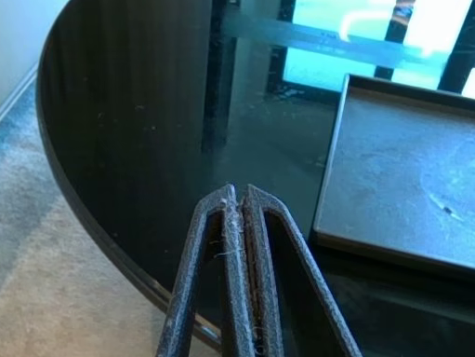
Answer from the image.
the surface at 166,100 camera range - 626 mm
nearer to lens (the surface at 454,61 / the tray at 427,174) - the tray at 427,174
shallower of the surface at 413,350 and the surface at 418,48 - the surface at 413,350
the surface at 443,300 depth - 471 mm
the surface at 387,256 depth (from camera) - 484 mm
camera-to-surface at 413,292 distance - 474 mm
